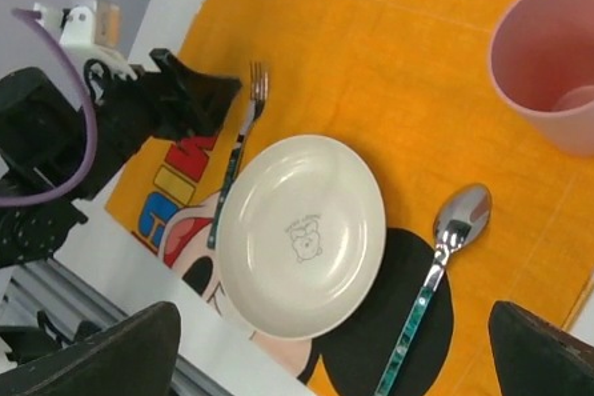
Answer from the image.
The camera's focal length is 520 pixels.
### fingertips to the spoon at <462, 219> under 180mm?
No.

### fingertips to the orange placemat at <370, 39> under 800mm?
Yes.

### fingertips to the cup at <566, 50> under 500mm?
Yes.

